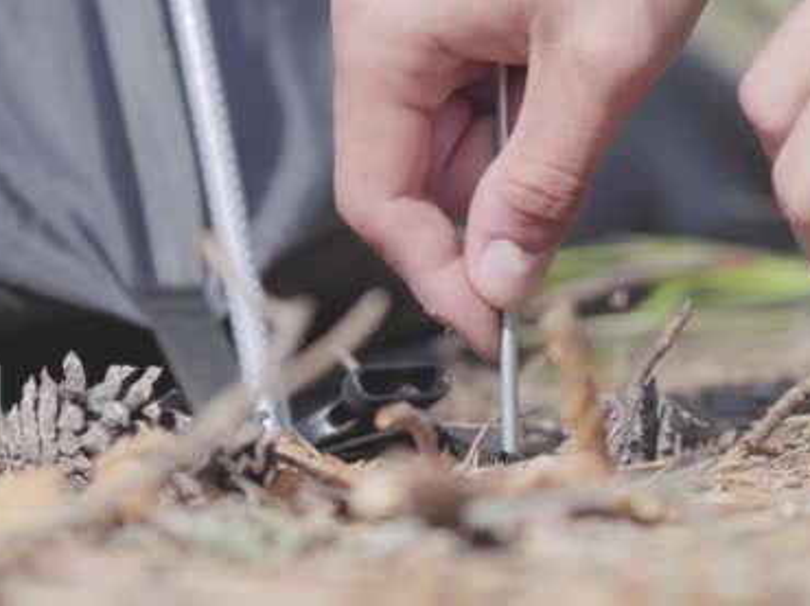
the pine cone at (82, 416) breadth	31mm
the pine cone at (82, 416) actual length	48mm
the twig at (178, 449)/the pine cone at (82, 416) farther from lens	the pine cone
